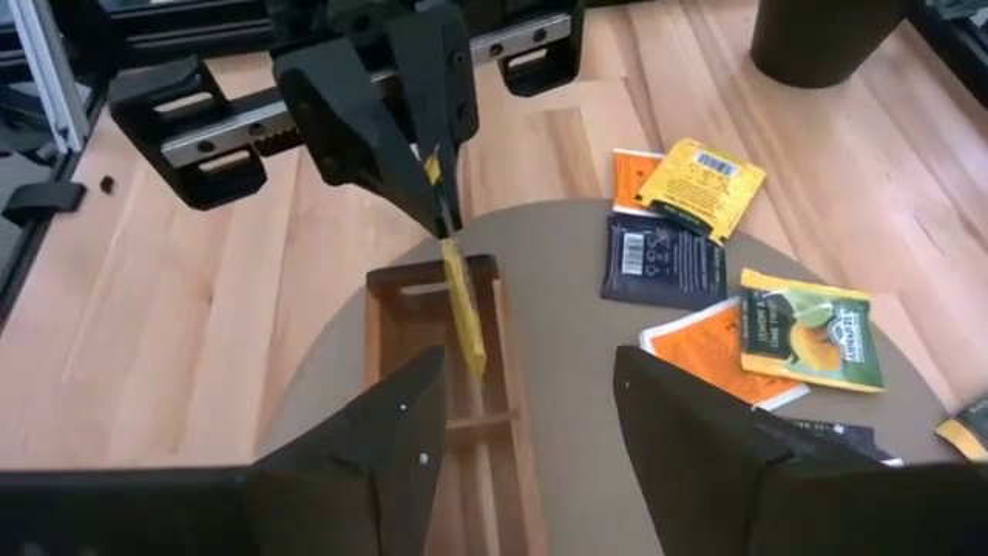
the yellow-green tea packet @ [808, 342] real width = 7.2 cm
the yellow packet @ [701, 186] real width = 6.4 cm
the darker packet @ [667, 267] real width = 7.3 cm
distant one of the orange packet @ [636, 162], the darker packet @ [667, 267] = The orange packet
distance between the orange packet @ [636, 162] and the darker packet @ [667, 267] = 9.2 cm
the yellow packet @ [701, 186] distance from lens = 34.0 cm
